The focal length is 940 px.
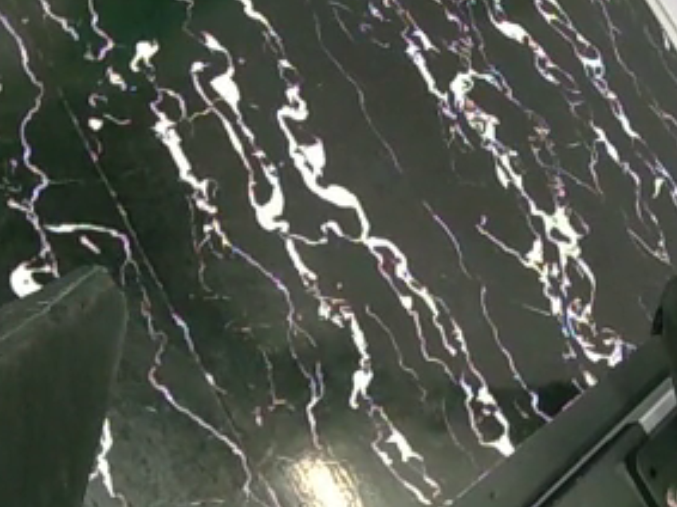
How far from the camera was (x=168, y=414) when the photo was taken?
0.441 meters

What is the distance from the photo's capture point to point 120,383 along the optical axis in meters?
0.435

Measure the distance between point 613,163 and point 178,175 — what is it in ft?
1.097

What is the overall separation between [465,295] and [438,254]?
2.8 centimetres

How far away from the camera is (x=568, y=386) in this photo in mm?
566

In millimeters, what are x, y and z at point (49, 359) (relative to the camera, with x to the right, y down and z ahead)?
(-37, 13, 124)

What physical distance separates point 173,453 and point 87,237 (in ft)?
0.354

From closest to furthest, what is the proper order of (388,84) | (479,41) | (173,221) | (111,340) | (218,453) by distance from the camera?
(111,340) < (218,453) < (173,221) < (388,84) < (479,41)

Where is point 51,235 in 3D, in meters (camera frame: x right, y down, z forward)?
(-0.132, -0.009, 0.443)

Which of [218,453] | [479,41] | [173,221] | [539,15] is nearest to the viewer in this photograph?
[218,453]

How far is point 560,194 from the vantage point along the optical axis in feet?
2.047

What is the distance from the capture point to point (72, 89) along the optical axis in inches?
18.65

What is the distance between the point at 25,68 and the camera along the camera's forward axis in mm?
465

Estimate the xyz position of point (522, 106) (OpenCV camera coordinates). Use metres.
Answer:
(0.128, -0.103, 0.637)

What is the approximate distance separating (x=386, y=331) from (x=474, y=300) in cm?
6.8

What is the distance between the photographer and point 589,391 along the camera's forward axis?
576mm

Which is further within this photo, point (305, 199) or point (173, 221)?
point (305, 199)

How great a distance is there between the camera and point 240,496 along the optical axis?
44.4 cm

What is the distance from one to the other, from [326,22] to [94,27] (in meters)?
0.148

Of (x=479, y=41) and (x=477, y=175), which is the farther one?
(x=479, y=41)

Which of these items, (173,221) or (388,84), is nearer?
(173,221)

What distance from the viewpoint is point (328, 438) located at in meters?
0.476

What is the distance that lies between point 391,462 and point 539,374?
121 mm
